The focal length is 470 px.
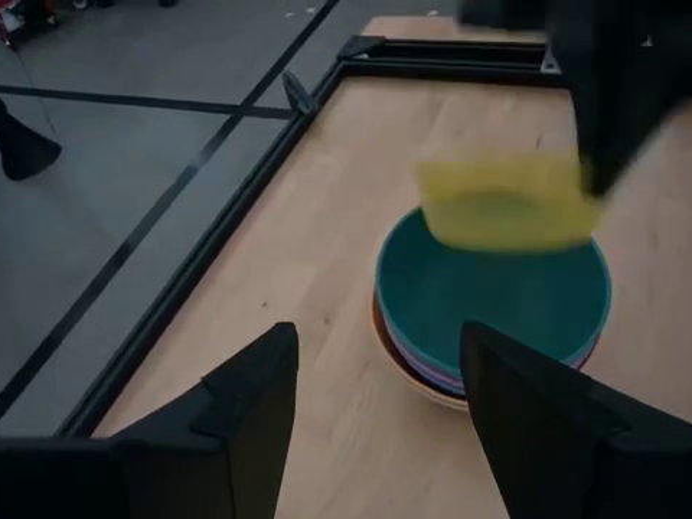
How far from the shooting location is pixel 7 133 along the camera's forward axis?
6.697ft

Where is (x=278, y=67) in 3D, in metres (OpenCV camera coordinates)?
(-0.330, -0.942, 2.285)

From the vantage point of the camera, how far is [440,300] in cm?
36.1

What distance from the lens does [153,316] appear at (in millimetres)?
479

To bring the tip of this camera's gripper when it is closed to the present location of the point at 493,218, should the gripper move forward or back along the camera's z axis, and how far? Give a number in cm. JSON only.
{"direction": "forward", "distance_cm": 15.0}

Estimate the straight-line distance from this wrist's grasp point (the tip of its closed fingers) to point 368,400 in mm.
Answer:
308

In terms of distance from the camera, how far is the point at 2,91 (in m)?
2.74

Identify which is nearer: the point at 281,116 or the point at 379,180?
the point at 379,180

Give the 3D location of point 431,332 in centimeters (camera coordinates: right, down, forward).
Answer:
(6.3, 5.4, 34.5)

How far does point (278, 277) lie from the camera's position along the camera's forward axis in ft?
1.64

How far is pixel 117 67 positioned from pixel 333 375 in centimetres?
282.2

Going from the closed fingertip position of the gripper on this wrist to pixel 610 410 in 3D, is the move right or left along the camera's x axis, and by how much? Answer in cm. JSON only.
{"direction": "right", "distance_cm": 2.8}

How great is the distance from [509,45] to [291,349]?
692mm

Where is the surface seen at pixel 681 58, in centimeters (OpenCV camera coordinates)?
(14.1, -8.5, 19.7)

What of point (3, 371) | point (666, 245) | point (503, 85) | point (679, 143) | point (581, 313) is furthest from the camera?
point (3, 371)

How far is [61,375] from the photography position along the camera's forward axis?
54.34 inches

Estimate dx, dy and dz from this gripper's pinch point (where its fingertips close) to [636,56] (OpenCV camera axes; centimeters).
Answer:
(11.9, -10.9, 9.6)

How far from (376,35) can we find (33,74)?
2.90 metres

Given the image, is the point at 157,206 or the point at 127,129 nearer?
the point at 157,206

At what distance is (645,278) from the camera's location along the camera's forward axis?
420mm

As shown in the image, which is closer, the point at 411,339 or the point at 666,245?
the point at 411,339

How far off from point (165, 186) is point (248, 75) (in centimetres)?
78.9

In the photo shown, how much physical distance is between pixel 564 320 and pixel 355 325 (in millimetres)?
188

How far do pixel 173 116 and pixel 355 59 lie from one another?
67.77 inches

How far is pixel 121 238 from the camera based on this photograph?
1.71 m

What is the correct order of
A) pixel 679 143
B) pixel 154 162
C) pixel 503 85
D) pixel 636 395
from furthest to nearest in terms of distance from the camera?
1. pixel 154 162
2. pixel 503 85
3. pixel 679 143
4. pixel 636 395

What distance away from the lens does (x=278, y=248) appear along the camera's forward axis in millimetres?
526
